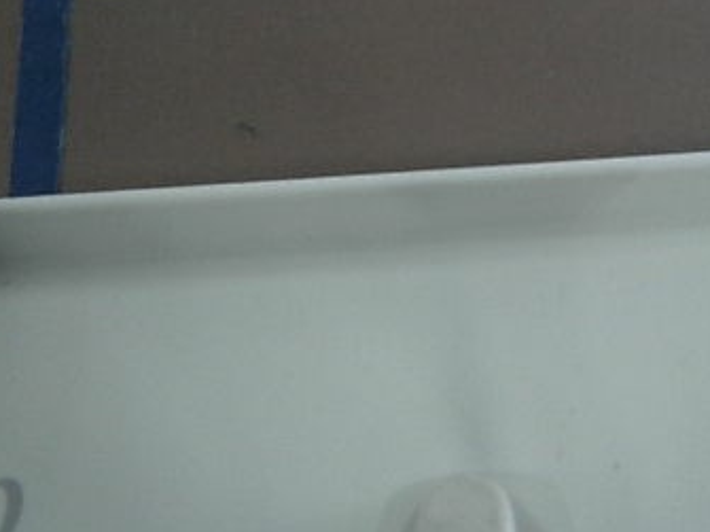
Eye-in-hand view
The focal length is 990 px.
Seen from the camera, the spot at pixel 126,157 lies at a depth of 199 mm.
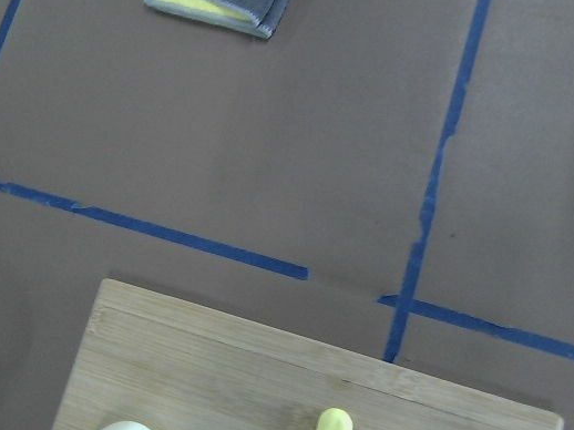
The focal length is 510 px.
Seen from the camera, the spot at pixel 511,286 lies at a depth of 362 mm.
